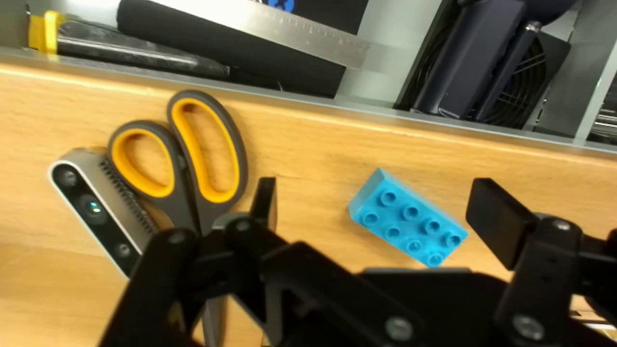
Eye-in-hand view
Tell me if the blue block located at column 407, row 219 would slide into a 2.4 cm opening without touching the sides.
no
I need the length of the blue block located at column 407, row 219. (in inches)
It's about 2.8 in long.
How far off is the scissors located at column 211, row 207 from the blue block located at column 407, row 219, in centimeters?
approx 11.9 cm
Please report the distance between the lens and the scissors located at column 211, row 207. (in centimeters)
21.8 cm from the camera.
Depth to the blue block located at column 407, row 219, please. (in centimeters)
21.1 cm from the camera.
